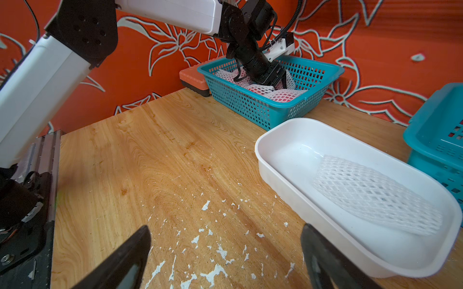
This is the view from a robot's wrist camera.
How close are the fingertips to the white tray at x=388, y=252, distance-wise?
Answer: 271 millimeters
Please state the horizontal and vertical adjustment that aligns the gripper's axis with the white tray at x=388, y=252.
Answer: 221 millimeters right and 139 millimeters down
